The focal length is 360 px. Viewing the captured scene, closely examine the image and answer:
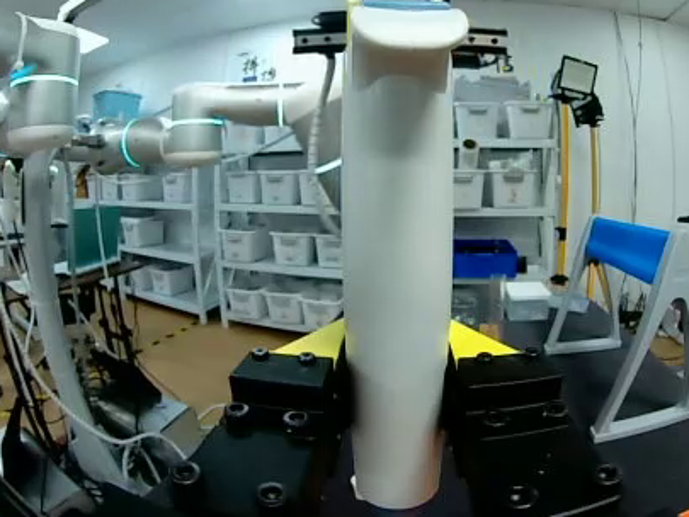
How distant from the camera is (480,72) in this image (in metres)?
2.30

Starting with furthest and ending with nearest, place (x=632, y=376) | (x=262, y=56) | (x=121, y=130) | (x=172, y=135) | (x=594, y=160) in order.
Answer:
1. (x=262, y=56)
2. (x=594, y=160)
3. (x=121, y=130)
4. (x=172, y=135)
5. (x=632, y=376)

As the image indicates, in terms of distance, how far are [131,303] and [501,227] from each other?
340.8cm

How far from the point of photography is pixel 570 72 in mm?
1479

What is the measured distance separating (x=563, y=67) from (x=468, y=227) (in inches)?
54.31

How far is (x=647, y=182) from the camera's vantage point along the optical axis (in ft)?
6.64

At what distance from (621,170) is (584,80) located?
99.9 cm

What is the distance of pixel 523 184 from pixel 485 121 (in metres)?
0.45

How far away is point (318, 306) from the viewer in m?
2.41

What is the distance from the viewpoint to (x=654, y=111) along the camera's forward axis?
6.177 feet

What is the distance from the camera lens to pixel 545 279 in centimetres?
199.2

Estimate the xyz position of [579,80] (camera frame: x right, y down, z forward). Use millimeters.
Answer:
(1312, -966, 1518)

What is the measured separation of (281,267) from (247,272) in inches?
23.89

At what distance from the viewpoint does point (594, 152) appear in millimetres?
1803

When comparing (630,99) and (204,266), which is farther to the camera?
(204,266)

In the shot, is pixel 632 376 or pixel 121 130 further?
pixel 121 130

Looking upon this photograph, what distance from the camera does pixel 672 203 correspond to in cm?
197.0

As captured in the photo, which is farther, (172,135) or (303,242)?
(303,242)

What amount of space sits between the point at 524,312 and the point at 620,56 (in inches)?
104.80

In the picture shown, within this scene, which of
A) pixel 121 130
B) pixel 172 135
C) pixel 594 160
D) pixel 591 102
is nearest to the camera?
pixel 172 135

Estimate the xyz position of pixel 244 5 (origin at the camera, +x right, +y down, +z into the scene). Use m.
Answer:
(-0.963, -2.093, 2.452)

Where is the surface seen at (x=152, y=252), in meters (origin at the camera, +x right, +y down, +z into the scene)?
(-1.737, 0.018, 2.916)

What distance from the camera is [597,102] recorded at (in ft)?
5.34
